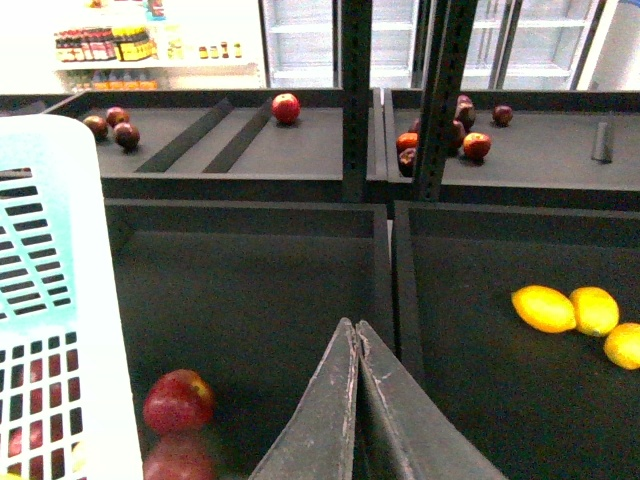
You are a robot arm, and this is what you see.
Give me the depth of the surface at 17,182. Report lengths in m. 0.272 meters
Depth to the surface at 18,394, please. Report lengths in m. 0.319 meters
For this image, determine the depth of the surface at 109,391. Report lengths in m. 0.170 meters
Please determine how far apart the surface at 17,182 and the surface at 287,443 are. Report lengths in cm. 30.2 centimeters
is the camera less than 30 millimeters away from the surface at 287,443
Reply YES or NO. NO
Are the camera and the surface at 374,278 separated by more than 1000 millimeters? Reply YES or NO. NO
